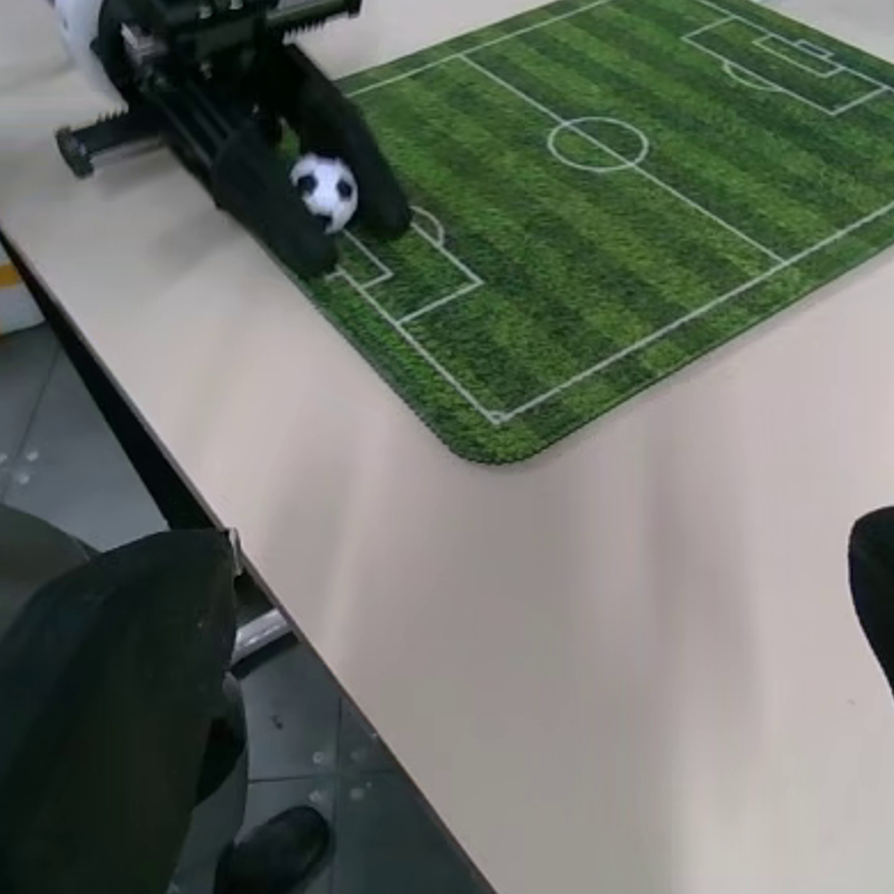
Does the ball at (324, 179) fit in 40 millimetres of space side to side? Answer in JSON.

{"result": true}

camera to the ball at (324, 179) distance pls
In mm, please. Answer in JSON.

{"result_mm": 266}

